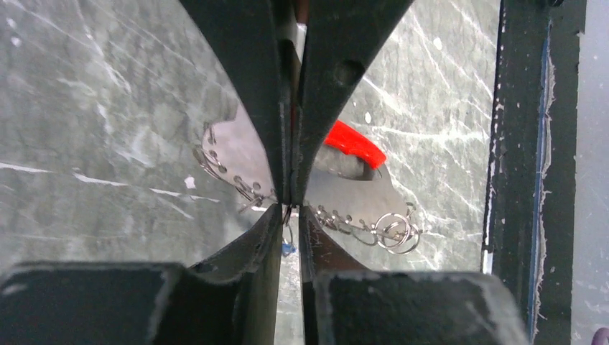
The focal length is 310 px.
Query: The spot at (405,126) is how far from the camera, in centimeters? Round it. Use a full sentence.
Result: Measured from the camera, the spot at (405,126) is 26 centimeters away.
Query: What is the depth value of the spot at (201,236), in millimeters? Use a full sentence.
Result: From the lens, the spot at (201,236) is about 198 millimeters away.
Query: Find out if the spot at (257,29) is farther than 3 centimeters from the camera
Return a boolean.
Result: True
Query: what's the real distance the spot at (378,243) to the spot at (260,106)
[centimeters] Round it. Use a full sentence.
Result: The vector from the spot at (378,243) to the spot at (260,106) has a length of 18 centimeters.
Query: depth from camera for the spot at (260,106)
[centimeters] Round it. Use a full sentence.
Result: The z-distance from the camera to the spot at (260,106) is 9 centimeters.
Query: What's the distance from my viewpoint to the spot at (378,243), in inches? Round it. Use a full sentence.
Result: The distance between the lens and the spot at (378,243) is 9 inches.
